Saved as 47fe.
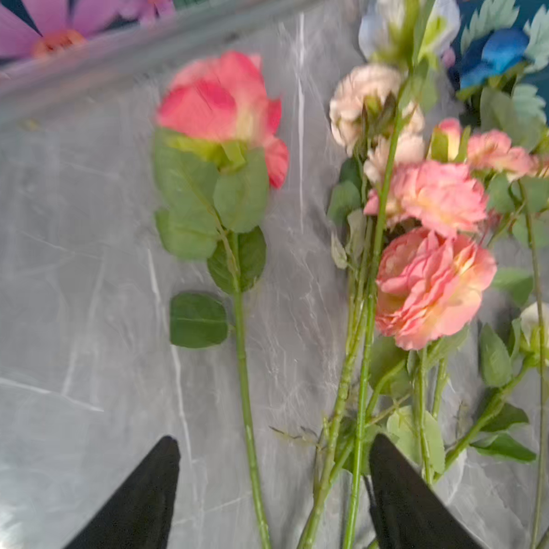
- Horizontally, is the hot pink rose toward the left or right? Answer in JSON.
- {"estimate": "right"}
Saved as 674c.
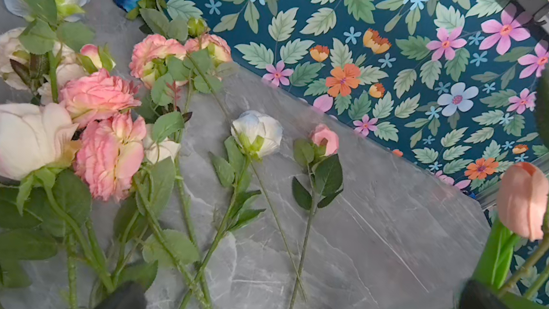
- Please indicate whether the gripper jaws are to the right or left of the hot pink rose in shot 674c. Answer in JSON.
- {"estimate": "right"}
